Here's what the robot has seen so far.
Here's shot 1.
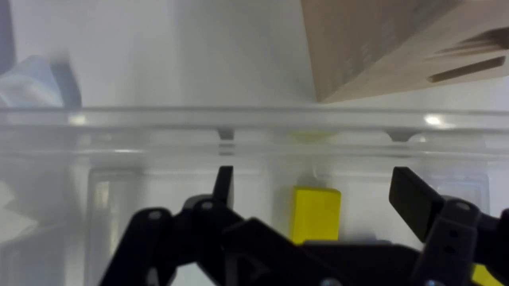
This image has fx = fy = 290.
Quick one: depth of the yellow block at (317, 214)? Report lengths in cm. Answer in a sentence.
It's roughly 19.2 centimetres from the lens.
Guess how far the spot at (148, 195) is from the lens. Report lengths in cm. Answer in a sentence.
I'd say 20.1 centimetres.
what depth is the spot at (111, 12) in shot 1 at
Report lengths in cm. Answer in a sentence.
The camera is 20.1 centimetres from the spot at (111, 12) in shot 1.
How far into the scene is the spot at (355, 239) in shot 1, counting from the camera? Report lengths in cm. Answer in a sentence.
I'd estimate 20.4 centimetres.
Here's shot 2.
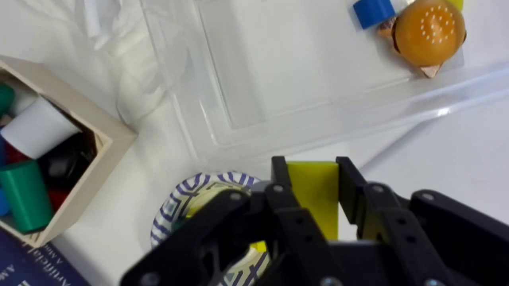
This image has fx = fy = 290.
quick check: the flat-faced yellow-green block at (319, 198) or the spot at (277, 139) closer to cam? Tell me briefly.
the flat-faced yellow-green block at (319, 198)
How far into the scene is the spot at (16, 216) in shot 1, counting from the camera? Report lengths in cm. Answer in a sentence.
It's 18.7 centimetres away.
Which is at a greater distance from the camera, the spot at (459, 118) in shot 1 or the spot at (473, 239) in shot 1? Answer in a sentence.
The spot at (459, 118) in shot 1 is farther.
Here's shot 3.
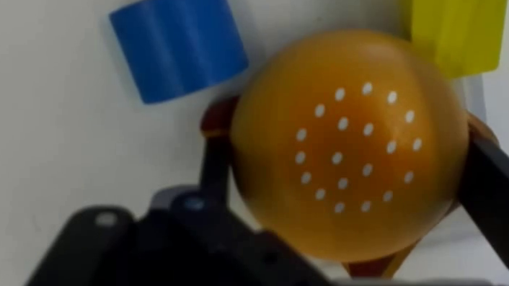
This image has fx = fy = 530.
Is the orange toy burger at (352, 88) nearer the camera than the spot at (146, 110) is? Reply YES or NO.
YES.
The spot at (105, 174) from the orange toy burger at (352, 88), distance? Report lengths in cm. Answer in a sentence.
It's about 8.9 centimetres.
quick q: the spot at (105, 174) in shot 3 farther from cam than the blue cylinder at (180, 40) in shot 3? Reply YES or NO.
YES.
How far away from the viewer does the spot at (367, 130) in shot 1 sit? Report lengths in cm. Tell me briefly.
Roughly 20.5 centimetres.
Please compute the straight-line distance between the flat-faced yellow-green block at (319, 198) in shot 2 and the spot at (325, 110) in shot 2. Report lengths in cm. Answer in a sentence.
The distance is about 18.7 centimetres.
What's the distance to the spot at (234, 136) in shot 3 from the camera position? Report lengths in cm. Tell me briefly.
15.5 centimetres, roughly.
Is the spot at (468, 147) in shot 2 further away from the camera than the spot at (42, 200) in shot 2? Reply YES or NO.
YES.
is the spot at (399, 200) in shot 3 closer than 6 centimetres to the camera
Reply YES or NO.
NO.
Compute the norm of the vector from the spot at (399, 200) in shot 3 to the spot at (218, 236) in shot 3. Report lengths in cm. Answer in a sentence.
It comes to 6.1 centimetres.
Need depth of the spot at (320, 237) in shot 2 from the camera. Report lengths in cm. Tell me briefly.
Roughly 9.1 centimetres from the viewpoint.
